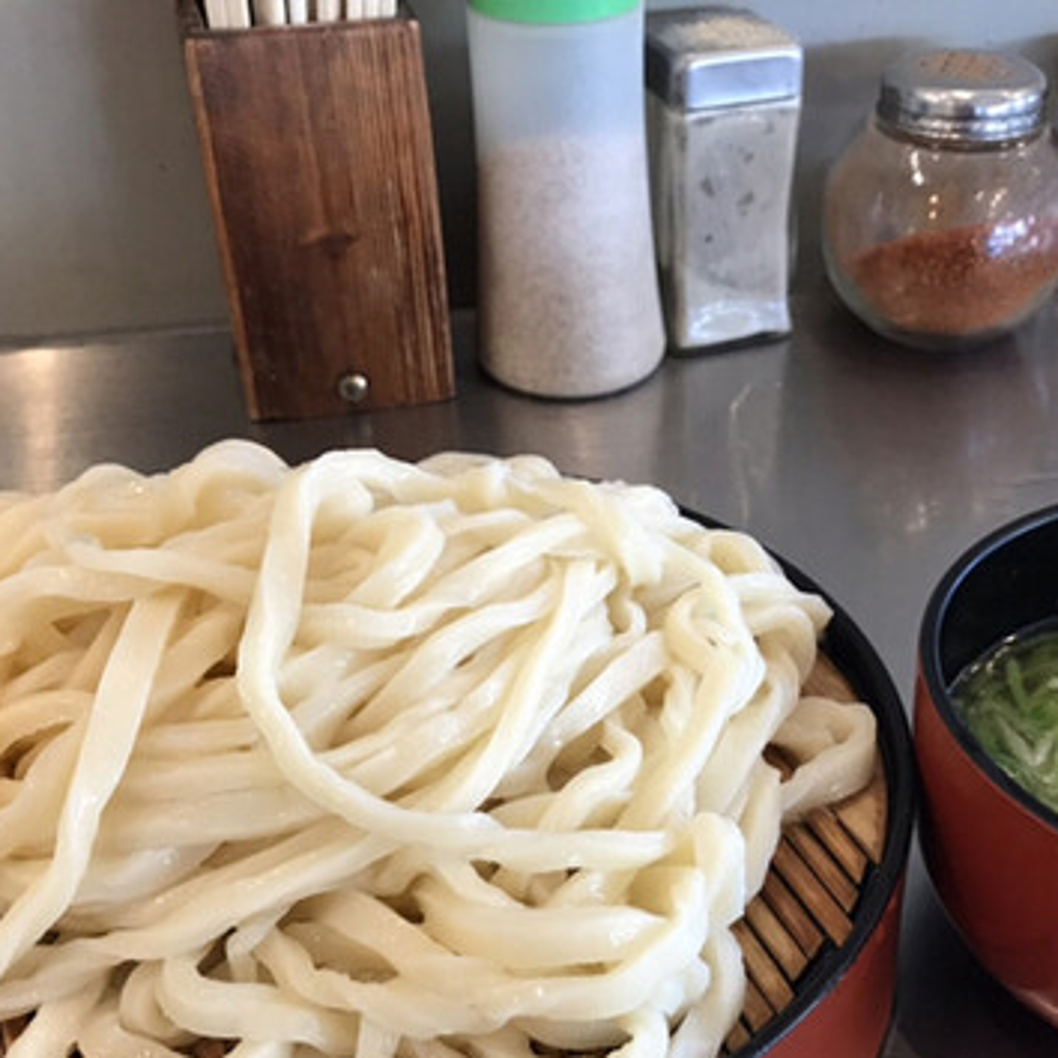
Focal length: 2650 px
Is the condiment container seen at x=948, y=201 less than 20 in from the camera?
nope
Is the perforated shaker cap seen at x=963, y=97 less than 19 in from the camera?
nope
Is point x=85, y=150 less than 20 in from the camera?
nope
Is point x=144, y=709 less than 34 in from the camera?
yep
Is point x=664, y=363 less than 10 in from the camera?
nope
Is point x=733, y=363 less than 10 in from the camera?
nope
